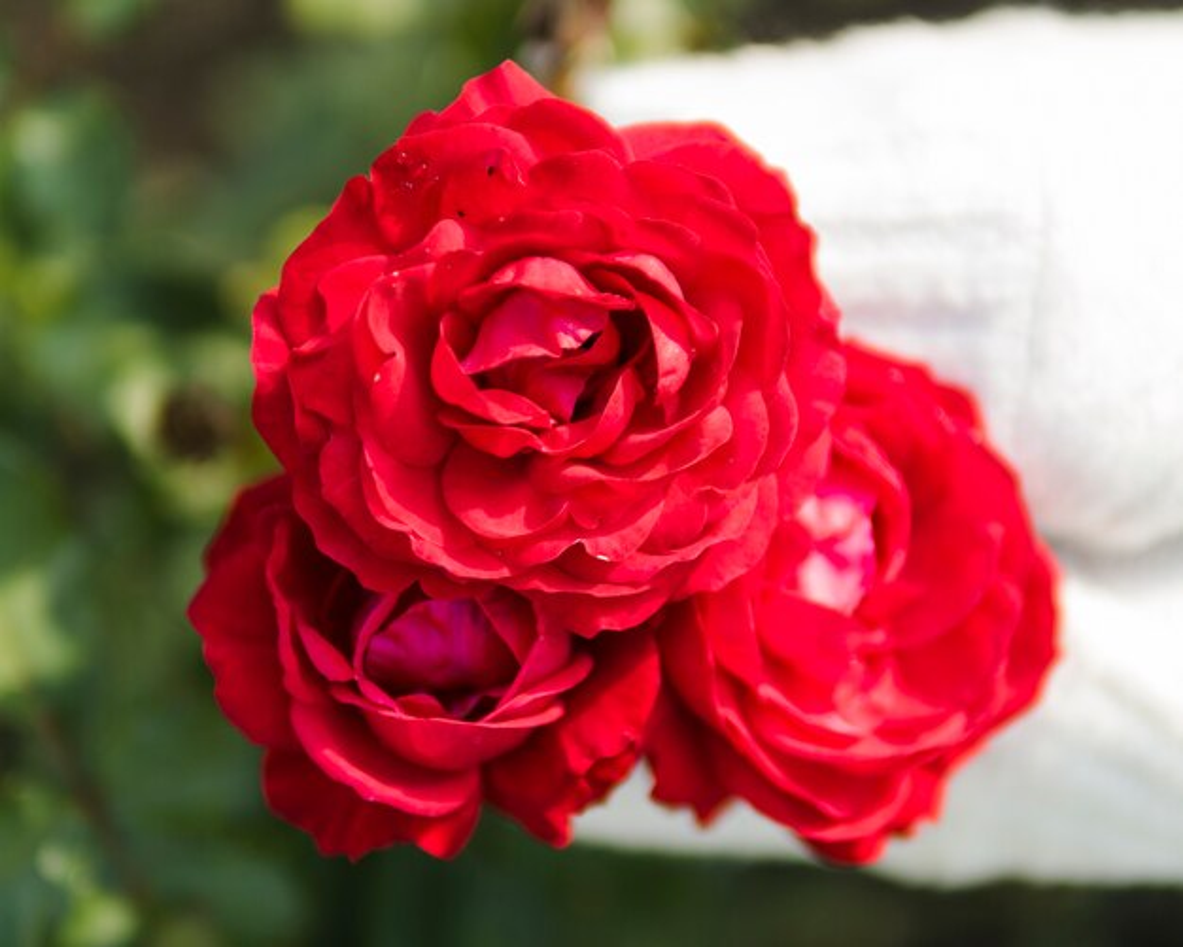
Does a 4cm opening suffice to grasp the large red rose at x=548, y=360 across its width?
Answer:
no
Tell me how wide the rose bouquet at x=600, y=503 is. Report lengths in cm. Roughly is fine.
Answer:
I'd say 11cm.
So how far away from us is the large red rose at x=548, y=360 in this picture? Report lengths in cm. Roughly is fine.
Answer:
Somewhere near 26cm.
